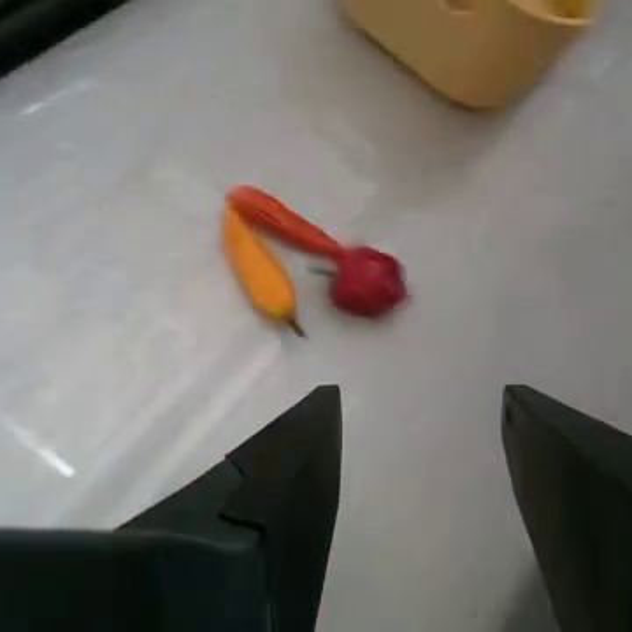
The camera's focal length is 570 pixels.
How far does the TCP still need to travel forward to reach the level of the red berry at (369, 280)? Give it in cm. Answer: 14 cm
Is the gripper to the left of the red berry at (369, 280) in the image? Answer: No
